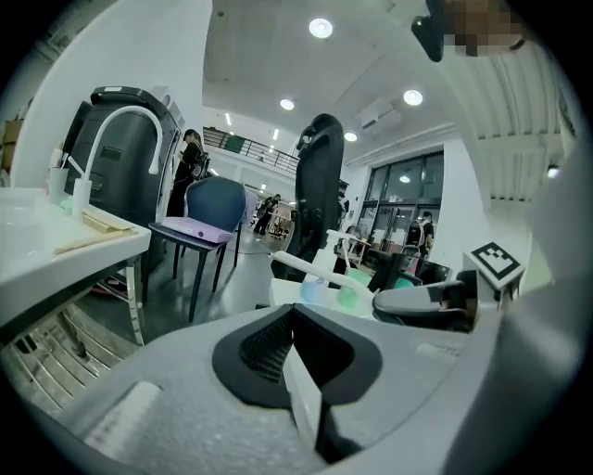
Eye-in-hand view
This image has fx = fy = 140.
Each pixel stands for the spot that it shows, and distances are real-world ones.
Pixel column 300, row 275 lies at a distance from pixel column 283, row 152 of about 19 ft.
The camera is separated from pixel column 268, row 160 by 16 ft.
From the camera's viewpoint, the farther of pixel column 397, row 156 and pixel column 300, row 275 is pixel column 397, row 156.
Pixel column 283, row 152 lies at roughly 17 ft from the camera.
